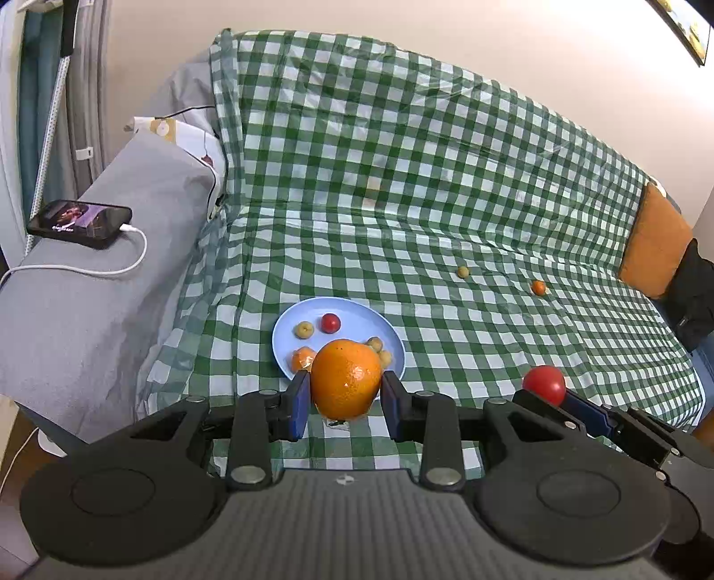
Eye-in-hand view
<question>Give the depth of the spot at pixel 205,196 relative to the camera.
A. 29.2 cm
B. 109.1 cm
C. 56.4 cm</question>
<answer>C. 56.4 cm</answer>
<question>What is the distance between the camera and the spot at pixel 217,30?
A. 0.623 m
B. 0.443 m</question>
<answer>A. 0.623 m</answer>
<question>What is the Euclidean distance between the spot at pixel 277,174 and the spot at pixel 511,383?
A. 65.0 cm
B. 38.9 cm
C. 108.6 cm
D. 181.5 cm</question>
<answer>A. 65.0 cm</answer>
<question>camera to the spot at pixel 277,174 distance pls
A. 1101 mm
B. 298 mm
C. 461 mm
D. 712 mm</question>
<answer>D. 712 mm</answer>
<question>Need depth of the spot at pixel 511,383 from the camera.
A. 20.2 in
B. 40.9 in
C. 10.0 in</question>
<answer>A. 20.2 in</answer>
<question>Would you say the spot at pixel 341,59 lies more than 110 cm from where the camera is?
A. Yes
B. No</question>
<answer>B. No</answer>
